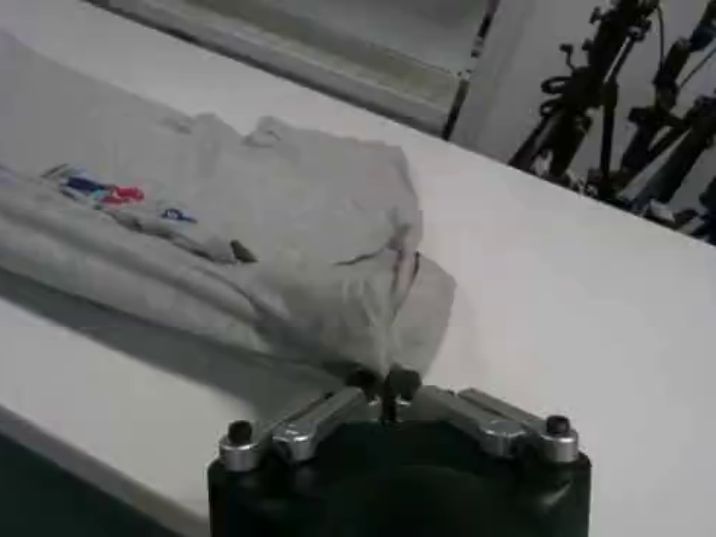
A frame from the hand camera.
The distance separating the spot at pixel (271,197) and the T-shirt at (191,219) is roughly 82 mm.
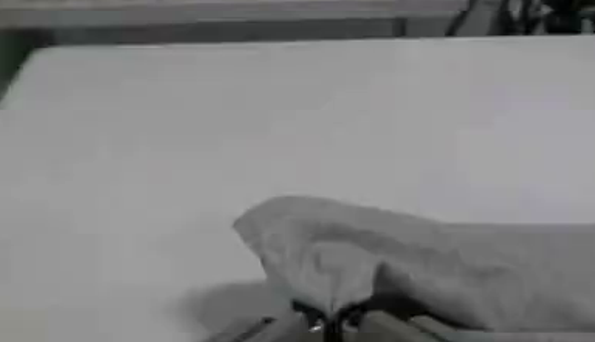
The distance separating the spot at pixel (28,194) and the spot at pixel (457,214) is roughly 302 mm.
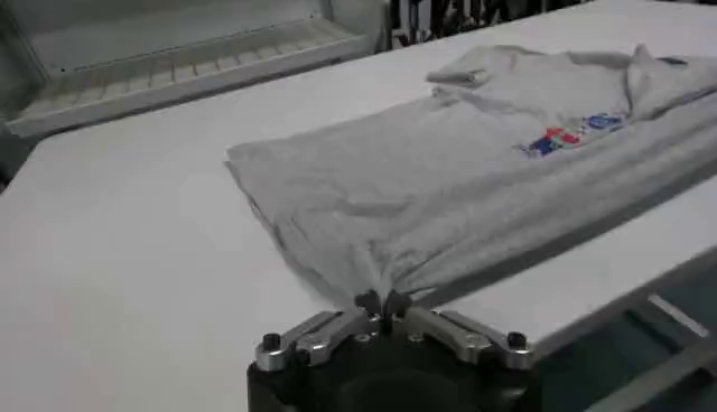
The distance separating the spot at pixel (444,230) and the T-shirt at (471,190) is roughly 71 mm.
